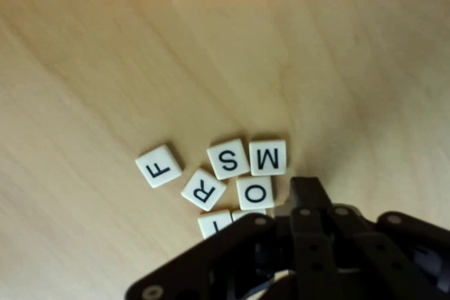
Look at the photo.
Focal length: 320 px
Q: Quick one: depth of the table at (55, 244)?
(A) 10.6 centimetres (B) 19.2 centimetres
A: B
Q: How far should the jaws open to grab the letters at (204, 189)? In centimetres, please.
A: 1.9 centimetres
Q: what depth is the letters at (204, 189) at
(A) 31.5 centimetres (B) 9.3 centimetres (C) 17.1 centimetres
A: C
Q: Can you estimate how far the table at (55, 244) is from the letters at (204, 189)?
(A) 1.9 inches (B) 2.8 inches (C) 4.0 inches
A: C
